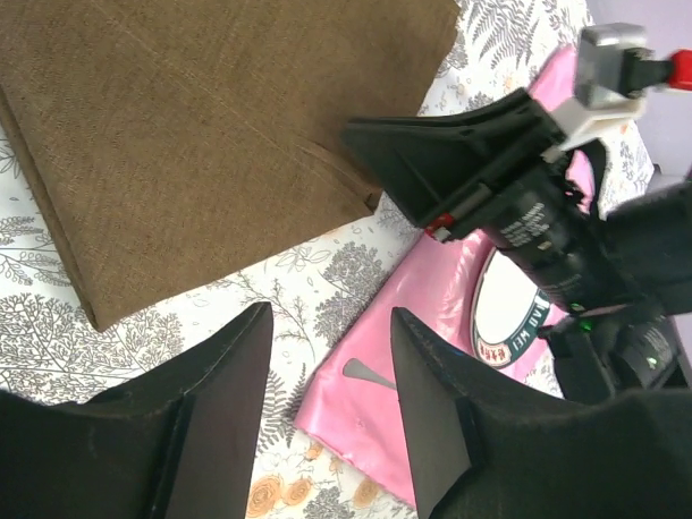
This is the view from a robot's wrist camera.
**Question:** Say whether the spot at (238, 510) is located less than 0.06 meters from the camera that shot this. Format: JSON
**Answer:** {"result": false}

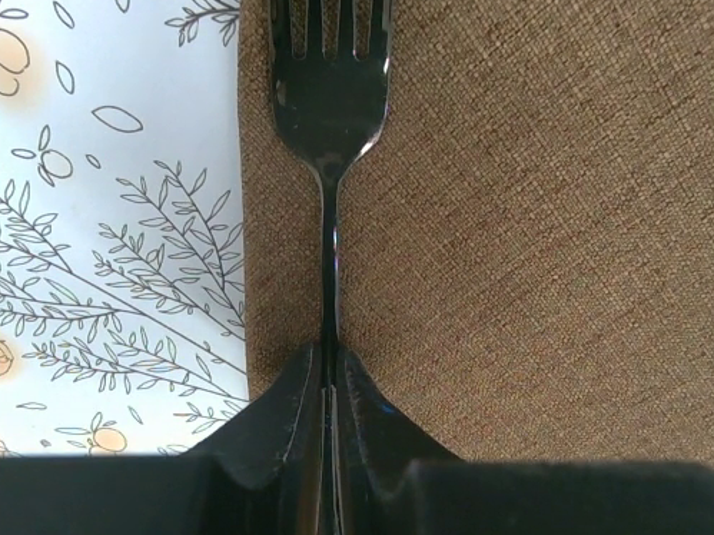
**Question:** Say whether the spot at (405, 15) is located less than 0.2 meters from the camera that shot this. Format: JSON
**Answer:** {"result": true}

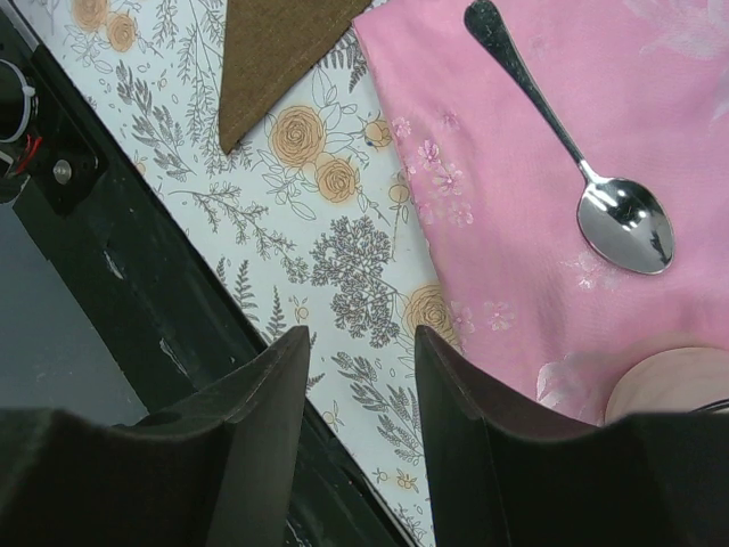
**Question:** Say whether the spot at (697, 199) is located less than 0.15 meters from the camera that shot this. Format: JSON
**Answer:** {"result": false}

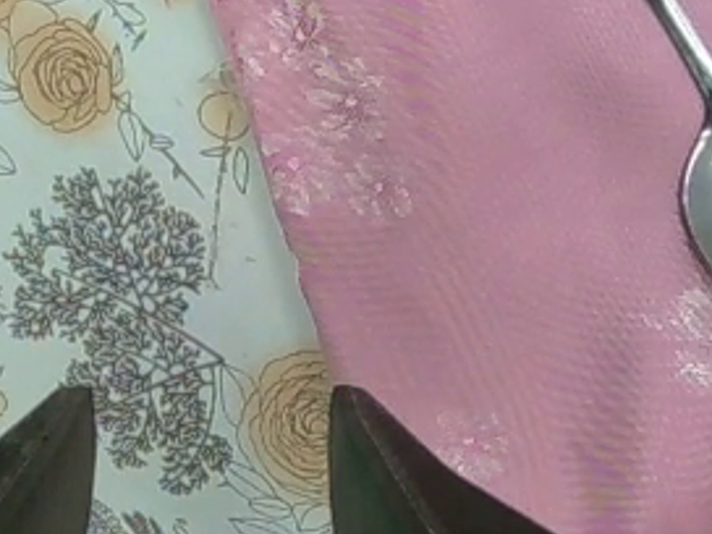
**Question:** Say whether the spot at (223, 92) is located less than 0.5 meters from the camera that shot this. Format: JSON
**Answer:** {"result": true}

